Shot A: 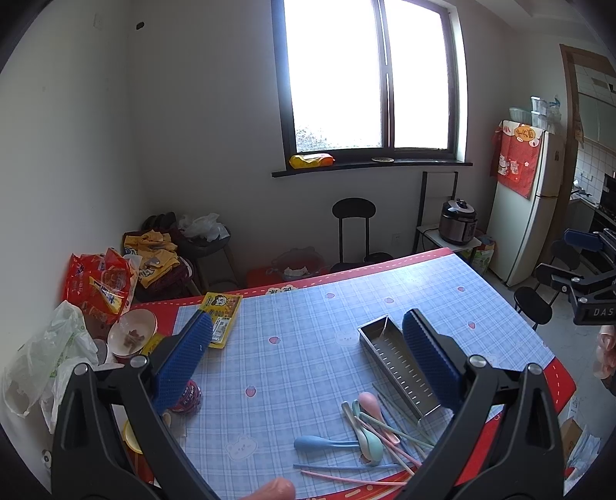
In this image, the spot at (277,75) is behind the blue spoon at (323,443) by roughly 690 millimetres.
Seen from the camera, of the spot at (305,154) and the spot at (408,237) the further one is the spot at (408,237).
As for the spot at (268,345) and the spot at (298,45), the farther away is the spot at (298,45).
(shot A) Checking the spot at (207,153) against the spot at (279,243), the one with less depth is the spot at (207,153).
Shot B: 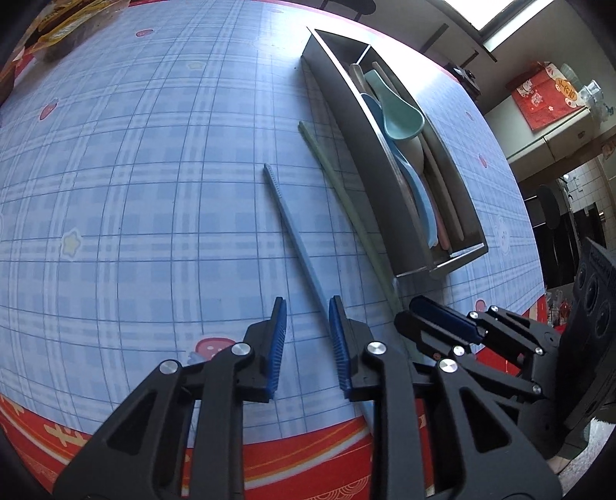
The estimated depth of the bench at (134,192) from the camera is 117 millimetres.
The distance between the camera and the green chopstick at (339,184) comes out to 167 millimetres.
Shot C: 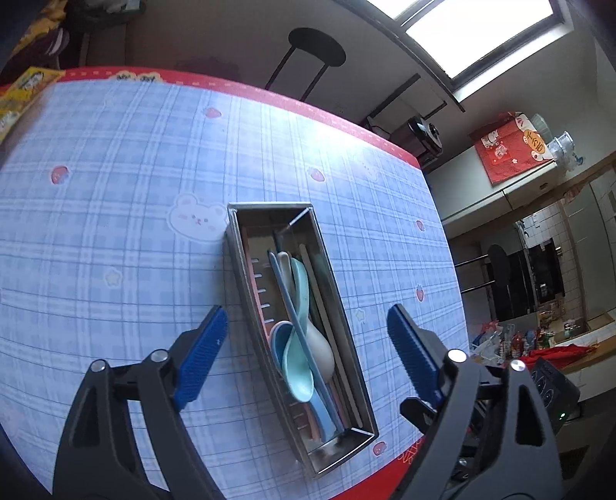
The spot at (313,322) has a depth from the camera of 246 millimetres.
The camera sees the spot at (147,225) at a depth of 191 millimetres.
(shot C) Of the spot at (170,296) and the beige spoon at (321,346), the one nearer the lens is the spot at (170,296).
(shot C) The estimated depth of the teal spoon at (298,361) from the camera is 201 millimetres.
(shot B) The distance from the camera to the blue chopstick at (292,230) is 145 millimetres.
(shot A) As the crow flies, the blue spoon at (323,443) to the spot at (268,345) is 292 millimetres.
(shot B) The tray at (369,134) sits 156 millimetres from the camera.
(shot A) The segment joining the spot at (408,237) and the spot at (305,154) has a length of 1002 millimetres.
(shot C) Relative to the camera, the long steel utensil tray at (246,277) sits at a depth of 191 millimetres.
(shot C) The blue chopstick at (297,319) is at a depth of 209 millimetres.
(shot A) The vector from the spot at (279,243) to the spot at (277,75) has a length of 1018 millimetres.
